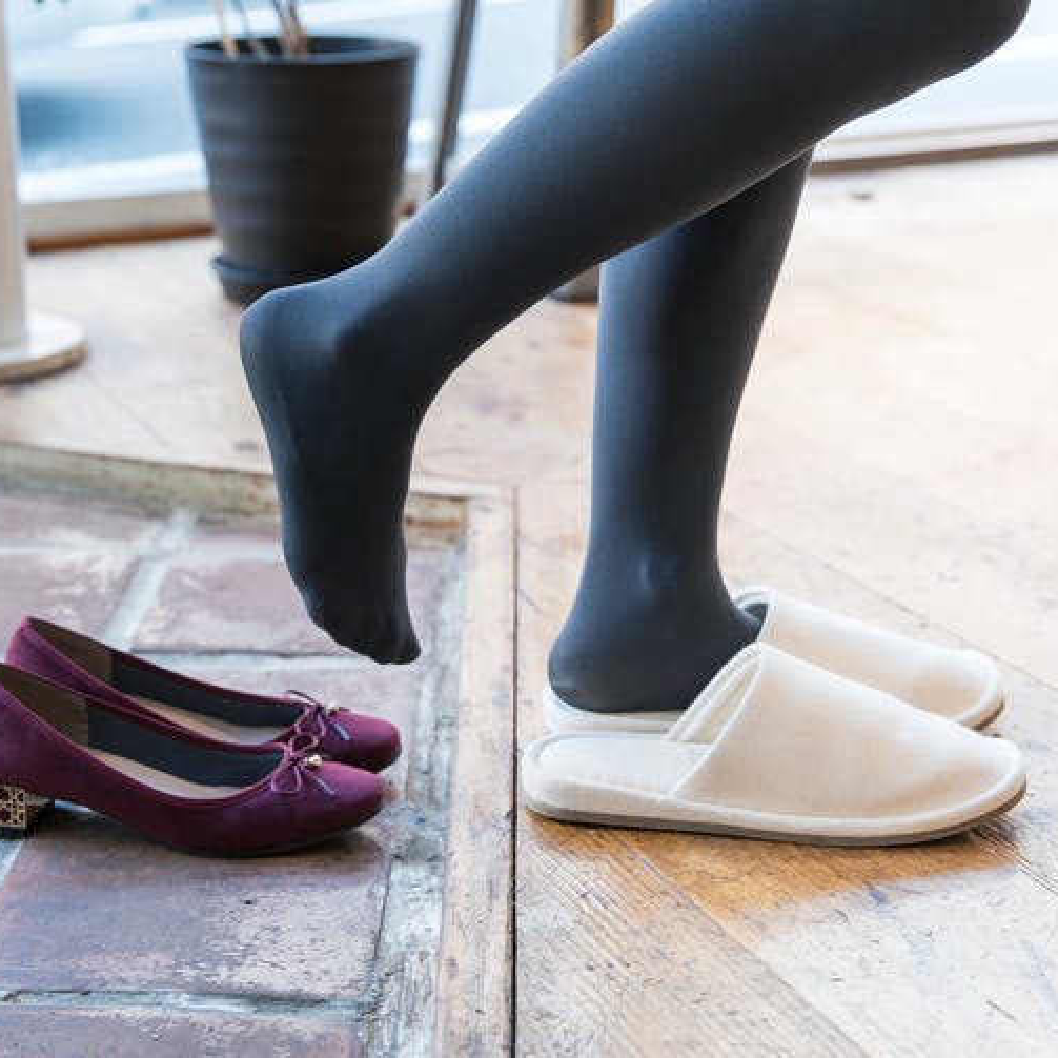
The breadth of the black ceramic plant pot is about 19 centimeters.
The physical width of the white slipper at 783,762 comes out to 10 centimeters.
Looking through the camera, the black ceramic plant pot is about 227 centimeters away.
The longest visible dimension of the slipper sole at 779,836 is 26 centimeters.
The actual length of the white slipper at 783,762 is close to 26 centimeters.
